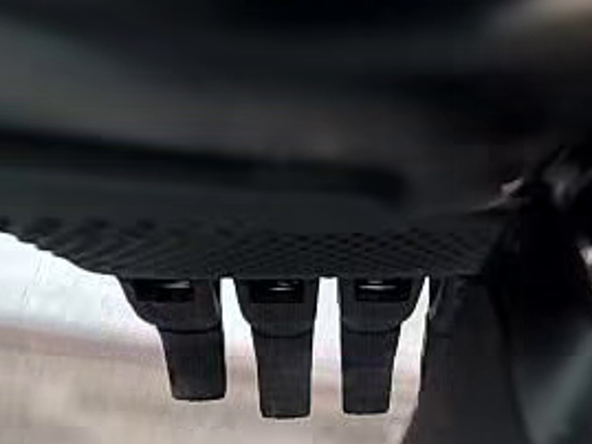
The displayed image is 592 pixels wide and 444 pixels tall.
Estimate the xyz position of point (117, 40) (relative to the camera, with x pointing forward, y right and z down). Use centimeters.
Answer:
(5.4, -1.3, -1.3)

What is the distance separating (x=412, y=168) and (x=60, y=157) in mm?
31

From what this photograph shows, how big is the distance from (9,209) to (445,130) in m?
0.043

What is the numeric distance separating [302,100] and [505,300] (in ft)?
0.095

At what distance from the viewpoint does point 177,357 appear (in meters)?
0.157

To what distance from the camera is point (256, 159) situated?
60 mm

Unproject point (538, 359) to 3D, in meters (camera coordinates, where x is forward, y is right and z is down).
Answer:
(0.060, 0.023, 0.013)

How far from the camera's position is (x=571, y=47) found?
0.168ft

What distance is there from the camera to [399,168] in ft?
0.196

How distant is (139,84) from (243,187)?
1.3cm

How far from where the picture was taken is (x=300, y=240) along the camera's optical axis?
0.263ft

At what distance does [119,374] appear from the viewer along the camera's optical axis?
56.2 cm

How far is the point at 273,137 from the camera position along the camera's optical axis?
0.192ft

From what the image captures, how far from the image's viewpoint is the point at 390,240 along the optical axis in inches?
2.94

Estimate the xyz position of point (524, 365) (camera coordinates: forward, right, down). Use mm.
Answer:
(62, 22, 14)

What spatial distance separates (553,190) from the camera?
6.5cm
